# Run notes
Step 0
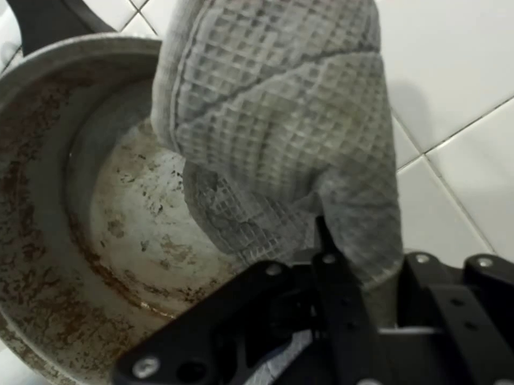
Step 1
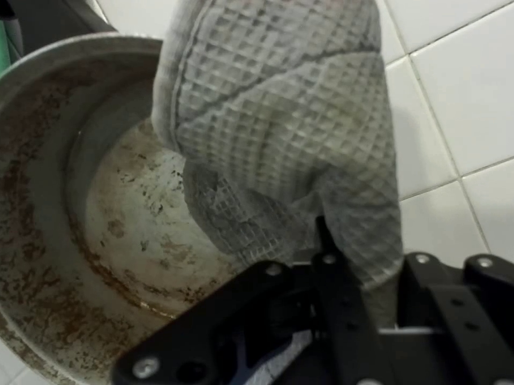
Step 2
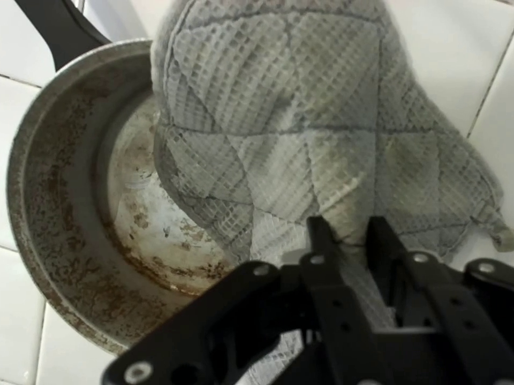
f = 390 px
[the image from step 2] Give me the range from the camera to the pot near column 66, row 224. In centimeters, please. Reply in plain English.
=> About 22.2 centimeters.
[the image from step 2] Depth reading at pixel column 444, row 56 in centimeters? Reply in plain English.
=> Roughly 20.0 centimeters from the viewpoint.
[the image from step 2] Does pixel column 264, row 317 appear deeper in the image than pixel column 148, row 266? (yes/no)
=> No.
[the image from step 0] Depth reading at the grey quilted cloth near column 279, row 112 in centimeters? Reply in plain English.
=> Somewhere near 11.0 centimeters.
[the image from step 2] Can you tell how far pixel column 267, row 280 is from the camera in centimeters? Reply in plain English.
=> Pixel column 267, row 280 sits about 11.5 centimeters away.
